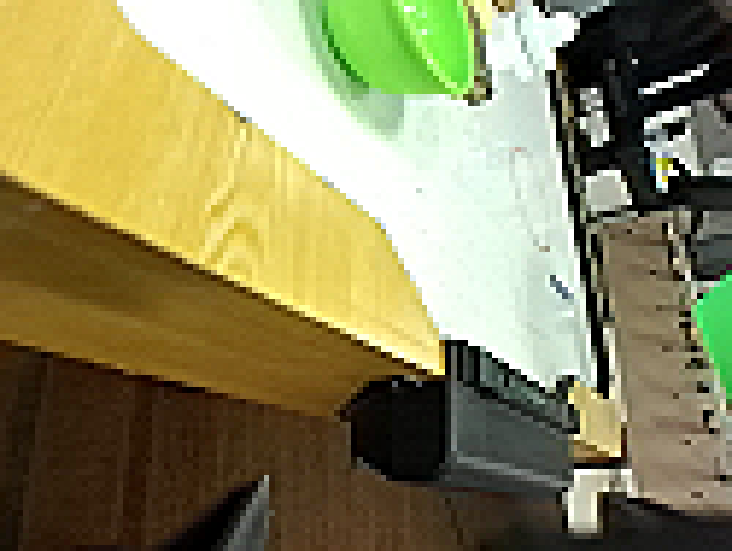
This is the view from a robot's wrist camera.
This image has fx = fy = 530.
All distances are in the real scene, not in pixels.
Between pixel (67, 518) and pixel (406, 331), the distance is 86.3 centimetres.
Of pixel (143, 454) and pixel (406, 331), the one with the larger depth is pixel (143, 454).
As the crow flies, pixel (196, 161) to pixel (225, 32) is 8.2 centimetres.
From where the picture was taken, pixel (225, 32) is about 22.2 centimetres away.
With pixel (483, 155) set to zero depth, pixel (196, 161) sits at -32.4 centimetres.
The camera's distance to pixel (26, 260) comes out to 16.3 centimetres.
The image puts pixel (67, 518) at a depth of 85.1 centimetres.
